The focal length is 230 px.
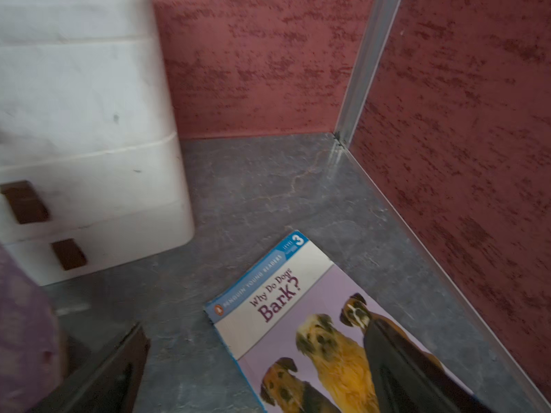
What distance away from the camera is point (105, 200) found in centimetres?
21.4

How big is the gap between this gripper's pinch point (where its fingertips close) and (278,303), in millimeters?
179

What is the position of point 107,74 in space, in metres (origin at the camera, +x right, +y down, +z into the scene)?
(-0.123, -0.090, 0.156)

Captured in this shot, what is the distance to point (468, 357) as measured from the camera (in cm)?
26.9

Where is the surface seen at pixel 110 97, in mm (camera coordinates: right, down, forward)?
(-127, -78, 165)

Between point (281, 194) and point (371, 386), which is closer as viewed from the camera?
point (371, 386)

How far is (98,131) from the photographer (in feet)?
0.575

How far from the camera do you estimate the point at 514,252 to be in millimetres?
309

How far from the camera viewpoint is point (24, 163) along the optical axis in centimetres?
16.4

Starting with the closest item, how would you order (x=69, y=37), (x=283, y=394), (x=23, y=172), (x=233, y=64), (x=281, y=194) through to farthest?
(x=69, y=37) < (x=23, y=172) < (x=283, y=394) < (x=281, y=194) < (x=233, y=64)

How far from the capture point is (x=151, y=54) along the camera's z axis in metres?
0.165

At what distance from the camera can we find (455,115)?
35.7cm

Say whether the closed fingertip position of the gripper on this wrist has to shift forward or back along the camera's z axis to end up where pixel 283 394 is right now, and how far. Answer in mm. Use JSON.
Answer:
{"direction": "forward", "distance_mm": 122}

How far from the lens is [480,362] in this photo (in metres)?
0.268

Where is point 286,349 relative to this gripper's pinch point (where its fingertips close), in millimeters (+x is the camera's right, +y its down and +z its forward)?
(18, 86, 145)

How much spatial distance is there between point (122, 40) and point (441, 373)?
22.8 centimetres

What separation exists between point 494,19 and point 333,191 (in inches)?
10.77

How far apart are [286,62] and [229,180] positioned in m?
0.254

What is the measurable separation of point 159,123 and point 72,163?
7.9 cm

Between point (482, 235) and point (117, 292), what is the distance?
47.3 cm

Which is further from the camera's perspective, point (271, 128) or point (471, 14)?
point (271, 128)

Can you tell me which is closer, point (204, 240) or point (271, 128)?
point (204, 240)

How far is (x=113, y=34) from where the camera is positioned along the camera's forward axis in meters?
0.144

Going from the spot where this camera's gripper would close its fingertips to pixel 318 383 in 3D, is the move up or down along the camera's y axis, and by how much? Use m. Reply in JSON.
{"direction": "down", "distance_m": 0.106}

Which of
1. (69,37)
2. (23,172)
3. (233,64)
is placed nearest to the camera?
(69,37)

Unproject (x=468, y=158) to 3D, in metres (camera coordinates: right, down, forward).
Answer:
(0.263, -0.063, 0.347)

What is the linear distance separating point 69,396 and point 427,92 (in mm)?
497
